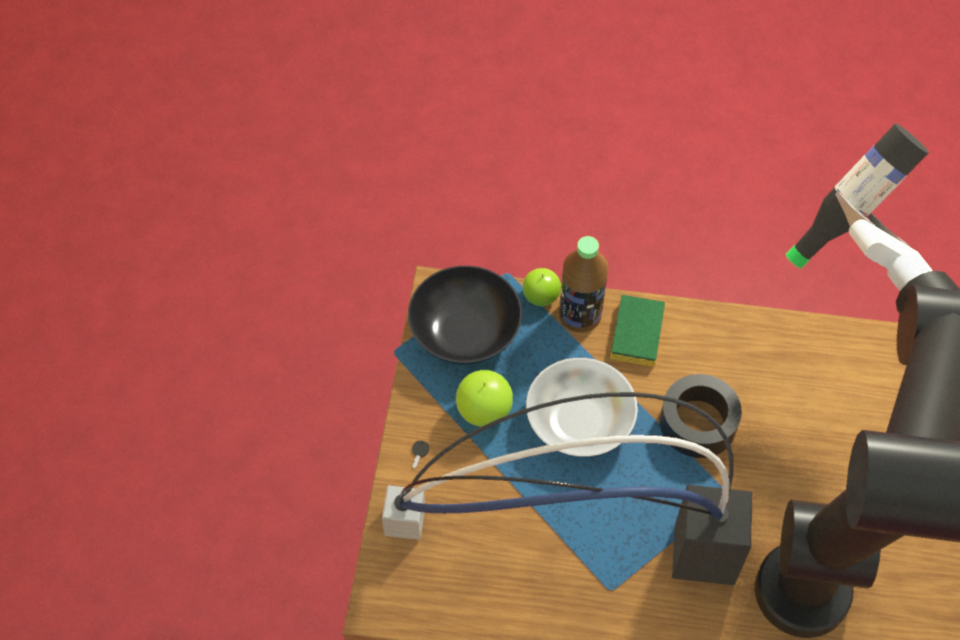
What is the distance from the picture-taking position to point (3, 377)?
290.1cm

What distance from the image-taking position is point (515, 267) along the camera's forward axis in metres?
3.045

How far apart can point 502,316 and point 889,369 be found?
59.7 centimetres

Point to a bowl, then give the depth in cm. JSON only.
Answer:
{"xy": [464, 314], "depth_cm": 212.4}

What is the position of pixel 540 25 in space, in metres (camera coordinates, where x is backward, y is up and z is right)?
(-3.426, 0.742, 0.152)

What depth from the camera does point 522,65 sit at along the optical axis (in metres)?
3.357

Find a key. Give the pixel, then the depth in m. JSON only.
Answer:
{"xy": [420, 451], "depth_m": 2.004}

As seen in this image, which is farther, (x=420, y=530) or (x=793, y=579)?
(x=420, y=530)

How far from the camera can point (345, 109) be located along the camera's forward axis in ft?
10.777

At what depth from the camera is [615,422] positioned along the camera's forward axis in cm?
201.8

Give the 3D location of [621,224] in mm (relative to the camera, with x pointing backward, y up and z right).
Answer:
(-3106, 218, 323)

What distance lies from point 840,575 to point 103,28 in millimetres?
2457

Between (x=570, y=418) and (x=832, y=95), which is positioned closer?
(x=570, y=418)

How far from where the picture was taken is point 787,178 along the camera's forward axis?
3173mm

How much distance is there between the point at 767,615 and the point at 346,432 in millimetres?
1192

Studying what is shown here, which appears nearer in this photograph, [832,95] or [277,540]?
[277,540]

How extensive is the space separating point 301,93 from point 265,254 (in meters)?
0.476

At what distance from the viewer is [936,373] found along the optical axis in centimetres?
149.3

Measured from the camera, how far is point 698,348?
82.62 inches
